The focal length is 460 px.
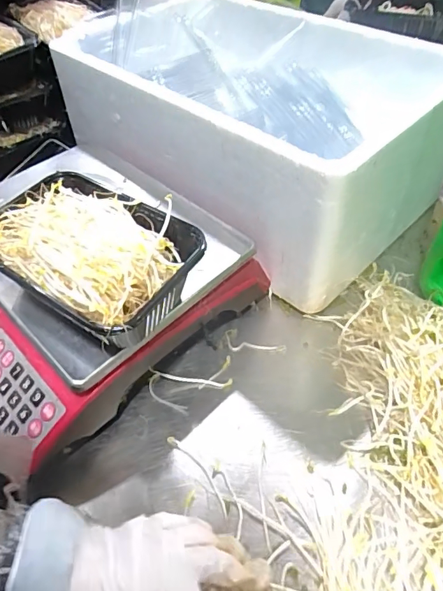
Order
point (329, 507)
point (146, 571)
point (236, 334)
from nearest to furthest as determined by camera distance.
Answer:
1. point (146, 571)
2. point (329, 507)
3. point (236, 334)

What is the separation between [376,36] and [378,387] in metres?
0.430

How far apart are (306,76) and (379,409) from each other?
409 millimetres

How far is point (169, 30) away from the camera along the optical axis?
677 millimetres

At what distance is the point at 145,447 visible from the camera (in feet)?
1.452

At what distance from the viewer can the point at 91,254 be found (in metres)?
0.339

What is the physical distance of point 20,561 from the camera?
0.291 metres

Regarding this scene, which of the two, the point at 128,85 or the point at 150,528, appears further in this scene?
the point at 128,85

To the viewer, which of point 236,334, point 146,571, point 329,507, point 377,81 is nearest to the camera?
point 146,571

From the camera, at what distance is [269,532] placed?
15.61 inches

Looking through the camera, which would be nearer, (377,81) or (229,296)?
(229,296)

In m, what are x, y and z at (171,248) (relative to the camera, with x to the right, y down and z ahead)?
(-0.043, -0.041, 0.395)

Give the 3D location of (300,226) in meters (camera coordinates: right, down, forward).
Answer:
(0.077, -0.069, 0.450)

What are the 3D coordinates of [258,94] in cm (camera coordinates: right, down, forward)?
(4.9, -26.4, 58.5)

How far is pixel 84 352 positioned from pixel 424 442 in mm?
301

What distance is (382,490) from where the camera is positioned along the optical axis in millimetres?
414

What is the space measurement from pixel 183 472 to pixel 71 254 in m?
0.220

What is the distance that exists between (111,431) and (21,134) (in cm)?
51.0

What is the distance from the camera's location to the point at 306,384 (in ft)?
1.581

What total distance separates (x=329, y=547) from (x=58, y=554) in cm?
20.5

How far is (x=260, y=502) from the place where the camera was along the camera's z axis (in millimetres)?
410

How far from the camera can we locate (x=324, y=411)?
0.462m

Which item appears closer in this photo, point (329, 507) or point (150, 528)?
point (150, 528)
